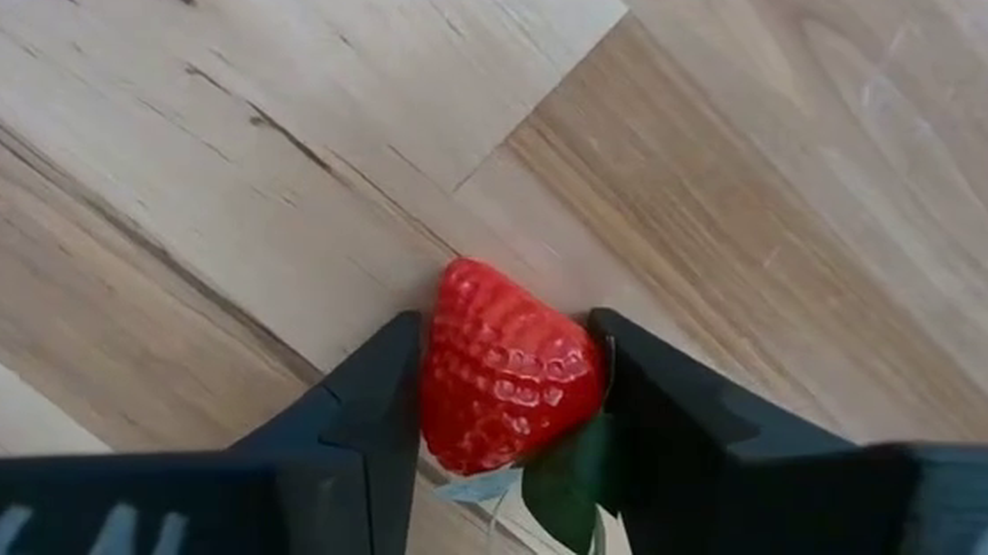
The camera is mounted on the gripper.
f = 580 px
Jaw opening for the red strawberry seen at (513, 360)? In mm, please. 28 millimeters
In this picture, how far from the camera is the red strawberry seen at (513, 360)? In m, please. 0.086 meters
